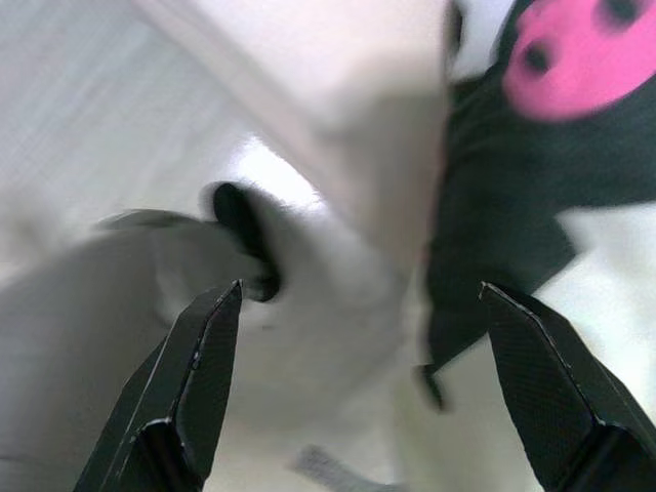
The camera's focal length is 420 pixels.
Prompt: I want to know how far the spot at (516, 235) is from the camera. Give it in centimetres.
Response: About 10.8 centimetres from the camera.

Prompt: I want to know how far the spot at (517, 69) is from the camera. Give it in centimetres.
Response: About 11.1 centimetres from the camera.

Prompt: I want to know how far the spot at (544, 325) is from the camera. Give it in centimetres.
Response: About 8.5 centimetres from the camera.

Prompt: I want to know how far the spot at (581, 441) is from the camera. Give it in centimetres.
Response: About 7.0 centimetres from the camera.

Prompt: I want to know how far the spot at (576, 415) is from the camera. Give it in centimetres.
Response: About 7.1 centimetres from the camera.

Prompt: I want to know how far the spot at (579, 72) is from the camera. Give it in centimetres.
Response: About 9.7 centimetres from the camera.

